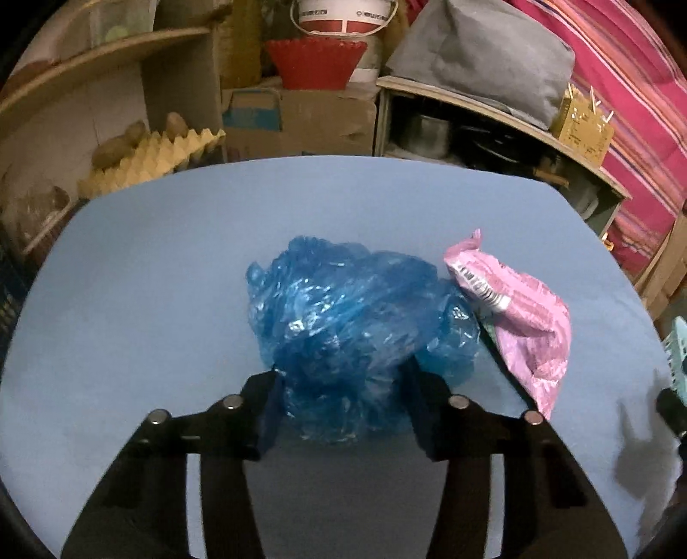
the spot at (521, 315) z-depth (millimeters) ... 99
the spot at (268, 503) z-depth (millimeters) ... 79
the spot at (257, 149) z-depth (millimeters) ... 520
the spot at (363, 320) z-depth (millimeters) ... 88
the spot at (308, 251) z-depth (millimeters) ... 111
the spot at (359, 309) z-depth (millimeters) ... 89
